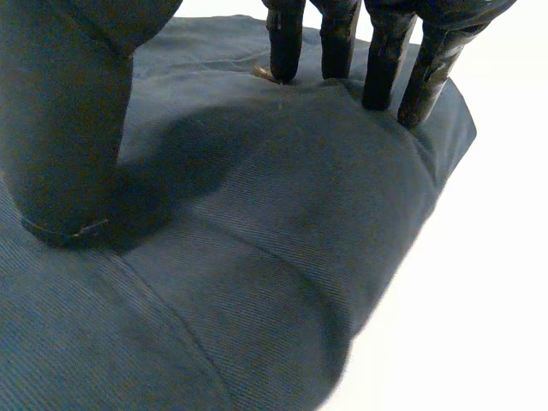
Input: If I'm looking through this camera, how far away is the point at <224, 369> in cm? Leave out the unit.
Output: 7.4
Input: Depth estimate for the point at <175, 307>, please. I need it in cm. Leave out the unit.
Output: 7.8
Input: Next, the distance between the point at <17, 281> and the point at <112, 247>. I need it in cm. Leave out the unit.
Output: 2.2
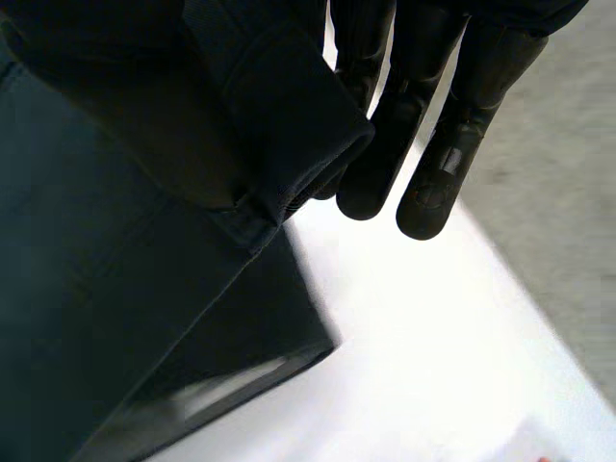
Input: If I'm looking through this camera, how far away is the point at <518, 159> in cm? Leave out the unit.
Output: 58.6
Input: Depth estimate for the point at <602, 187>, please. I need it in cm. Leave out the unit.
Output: 52.1
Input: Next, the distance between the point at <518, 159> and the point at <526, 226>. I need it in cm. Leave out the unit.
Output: 10.7
